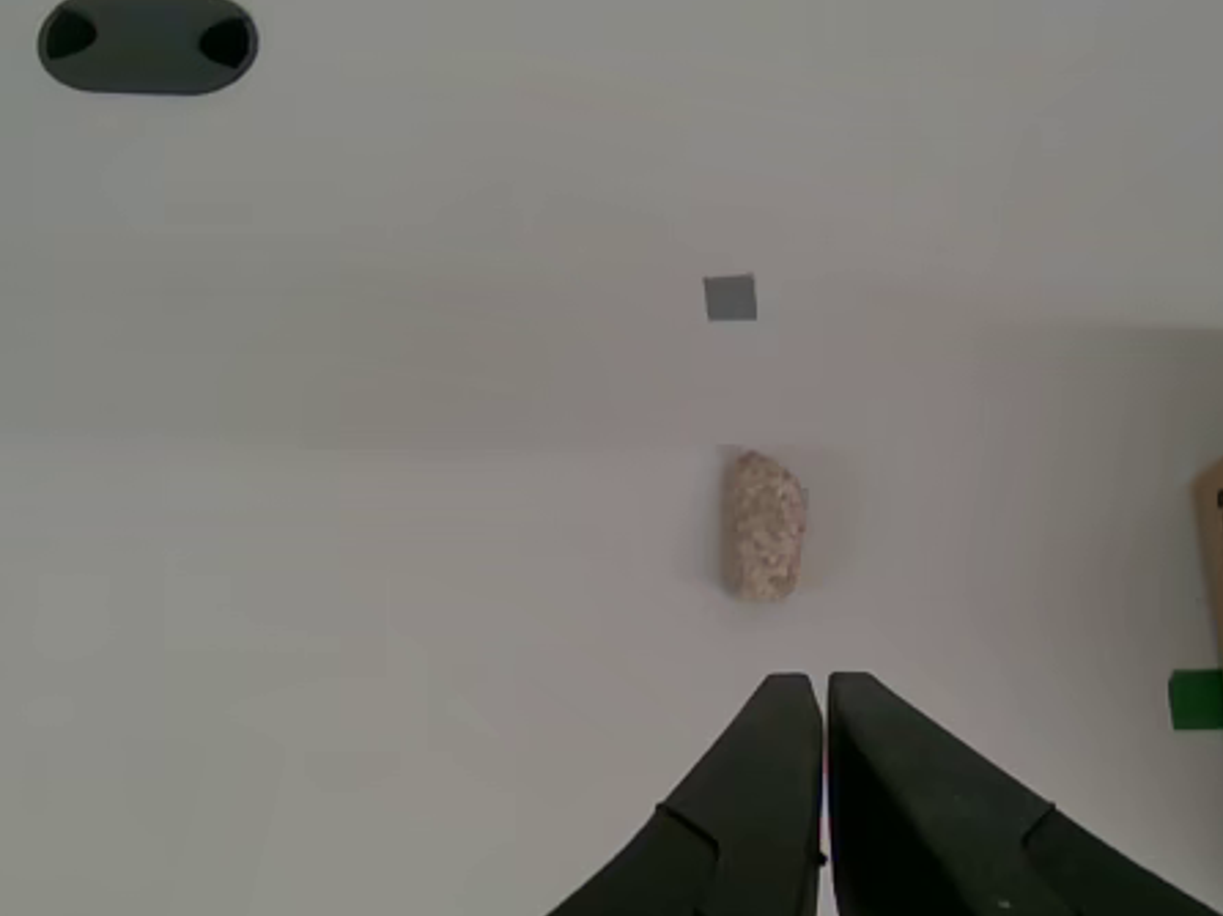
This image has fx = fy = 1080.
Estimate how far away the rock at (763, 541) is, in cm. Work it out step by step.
Real size ≈ 6.1 cm
Edge pixels: (763, 453), (763, 601)
Size in the image = 601 − 453 = 148 px
Distance from the camera = focal length × real size / size in the image = 1080 × 6.1 / 148 = 44.5 cm
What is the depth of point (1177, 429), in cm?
47.6
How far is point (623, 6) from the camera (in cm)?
52.5
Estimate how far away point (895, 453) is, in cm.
46.3
